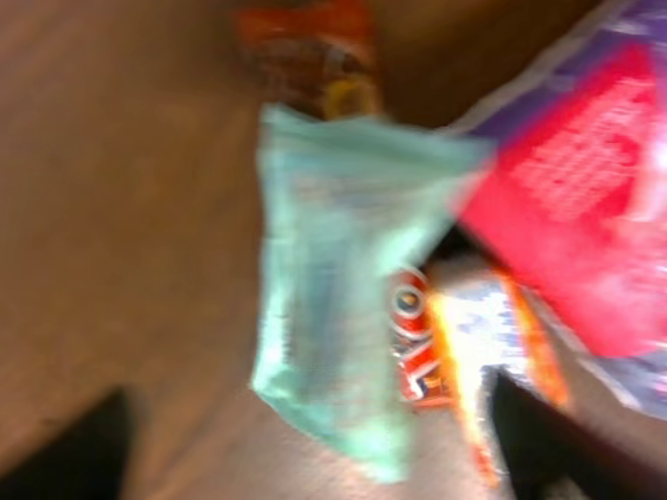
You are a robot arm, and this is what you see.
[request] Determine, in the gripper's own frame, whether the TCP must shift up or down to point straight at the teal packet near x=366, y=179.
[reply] It's up in the gripper's frame.
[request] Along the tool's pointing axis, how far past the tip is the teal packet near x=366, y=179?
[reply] The teal packet near x=366, y=179 is 2.4 inches ahead.
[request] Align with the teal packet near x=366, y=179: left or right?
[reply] Going by the photo, right.
